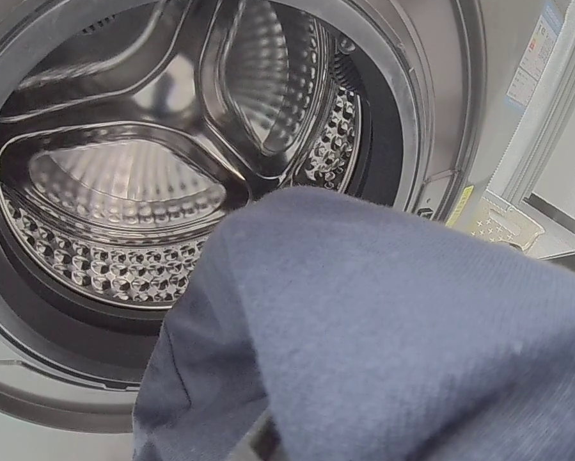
Pick the farther one: the spot at pixel (152, 163) or the spot at pixel (462, 152). The spot at pixel (152, 163).
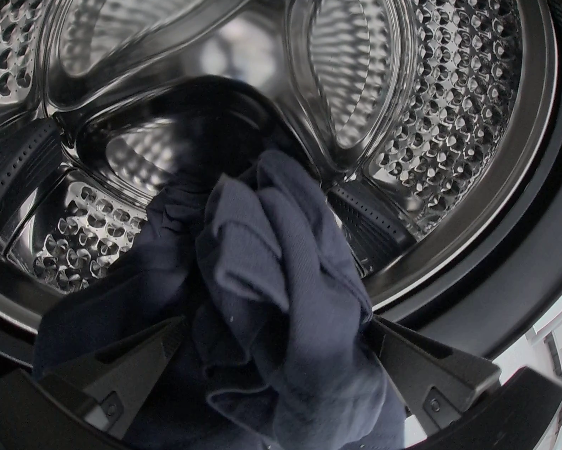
Pick the farther one: the spot at pixel (184, 148) or the spot at pixel (179, 121). The spot at pixel (184, 148).
